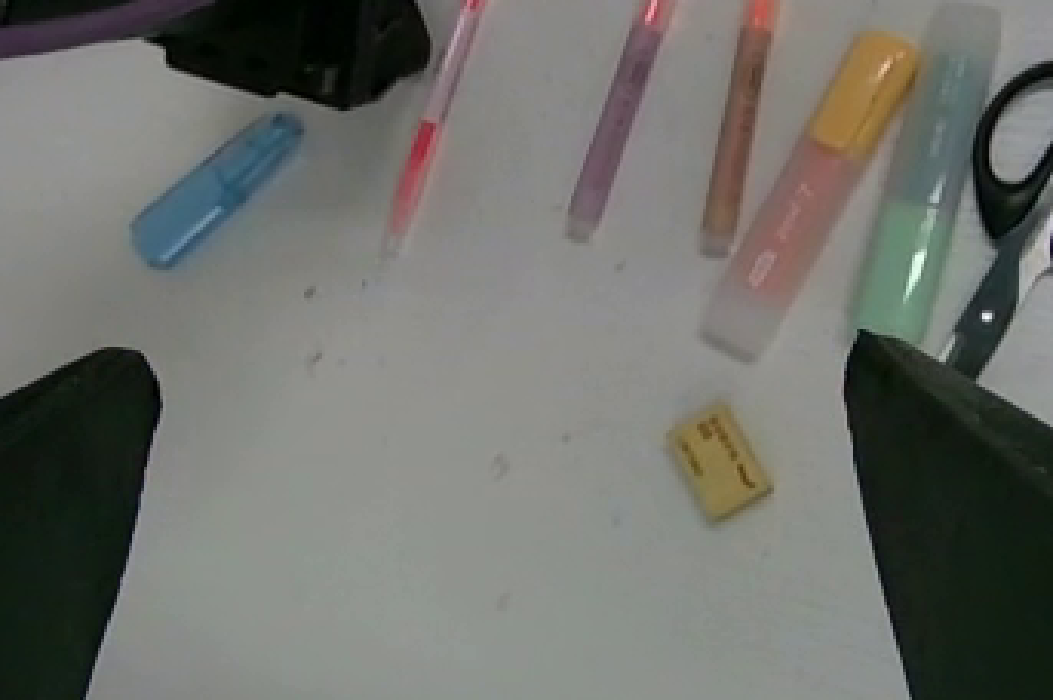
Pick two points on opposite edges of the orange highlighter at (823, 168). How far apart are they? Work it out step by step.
Physical size ≈ 12.1 cm
Endpoints: (724, 350), (895, 38)
Size in pixels = √((895 − 724)² + (350 − 38)²) = 356 px
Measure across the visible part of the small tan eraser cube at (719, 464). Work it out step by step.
Physical size ≈ 3.2 cm
Endpoints: (695, 419), (743, 508)
Size in pixels = √((743 − 695)² + (508 − 419)²) = 101 px
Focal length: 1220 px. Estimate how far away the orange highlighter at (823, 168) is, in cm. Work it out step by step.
Distance from the camera = focal length × physical size / size in pixels = 1220 × 12.1 / 356 = 41.5 cm
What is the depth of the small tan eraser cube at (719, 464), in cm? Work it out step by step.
Distance from the camera = focal length × physical size / size in pixels = 1220 × 3.2 / 101 = 38.7 cm
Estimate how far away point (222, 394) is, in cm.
48.4
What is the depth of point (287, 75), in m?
0.40
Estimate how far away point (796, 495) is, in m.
0.39
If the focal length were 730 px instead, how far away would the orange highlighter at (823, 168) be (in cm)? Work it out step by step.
Distance from the camera = focal length × physical size / size in pixels = 730 × 12.1 / 356 = 24.8 cm
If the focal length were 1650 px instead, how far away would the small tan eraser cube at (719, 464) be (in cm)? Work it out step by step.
Distance from the camera = focal length × physical size / size in pixels = 1650 × 3.2 / 101 = 52.3 cm
